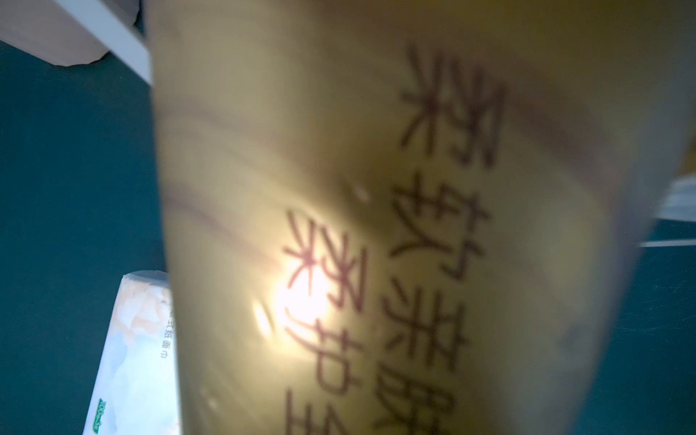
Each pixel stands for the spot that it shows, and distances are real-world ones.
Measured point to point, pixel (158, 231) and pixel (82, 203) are 9cm apart.
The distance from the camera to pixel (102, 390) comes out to 22cm.
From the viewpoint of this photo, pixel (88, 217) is 26cm away.
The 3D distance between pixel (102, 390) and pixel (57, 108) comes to 28cm.
